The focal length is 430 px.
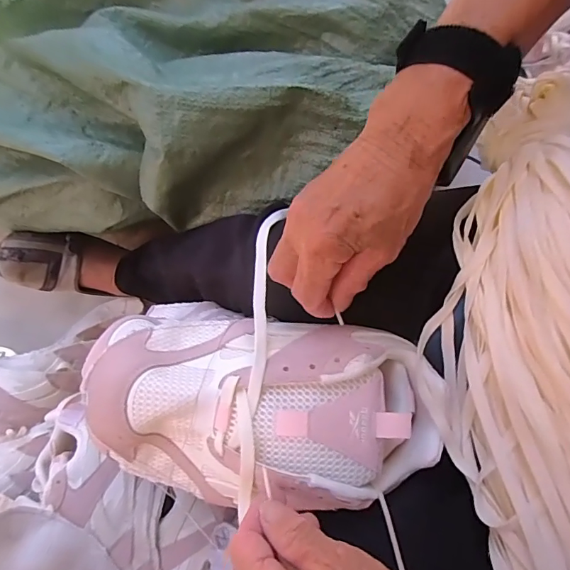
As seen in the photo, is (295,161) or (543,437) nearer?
(543,437)

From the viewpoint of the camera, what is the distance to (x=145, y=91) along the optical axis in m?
0.410

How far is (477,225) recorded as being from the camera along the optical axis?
301 mm

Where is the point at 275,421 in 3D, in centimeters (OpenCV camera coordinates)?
(-0.6, 8.4, 26.8)

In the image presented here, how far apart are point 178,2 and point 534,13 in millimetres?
463

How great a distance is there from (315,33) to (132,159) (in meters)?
0.261

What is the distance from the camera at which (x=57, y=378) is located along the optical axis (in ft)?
1.854

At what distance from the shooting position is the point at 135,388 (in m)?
0.272

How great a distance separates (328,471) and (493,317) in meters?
0.145

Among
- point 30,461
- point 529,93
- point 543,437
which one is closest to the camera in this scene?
point 543,437

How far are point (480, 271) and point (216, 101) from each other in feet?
0.952

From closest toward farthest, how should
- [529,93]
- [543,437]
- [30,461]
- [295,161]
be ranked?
1. [543,437]
2. [529,93]
3. [295,161]
4. [30,461]

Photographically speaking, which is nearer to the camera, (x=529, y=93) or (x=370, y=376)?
(x=370, y=376)

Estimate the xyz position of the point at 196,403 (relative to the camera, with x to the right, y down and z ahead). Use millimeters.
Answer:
(-56, 75, 275)

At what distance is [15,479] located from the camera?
0.543m

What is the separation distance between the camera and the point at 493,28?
0.696 feet

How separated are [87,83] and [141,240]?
33.1 centimetres

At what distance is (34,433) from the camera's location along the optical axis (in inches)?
21.99

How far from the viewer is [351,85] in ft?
1.583

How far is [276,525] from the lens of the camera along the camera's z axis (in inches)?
8.81

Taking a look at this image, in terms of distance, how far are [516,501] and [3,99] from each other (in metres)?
0.629

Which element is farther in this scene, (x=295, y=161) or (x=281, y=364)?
(x=295, y=161)

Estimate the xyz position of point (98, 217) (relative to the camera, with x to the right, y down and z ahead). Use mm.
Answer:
(-218, -79, 509)
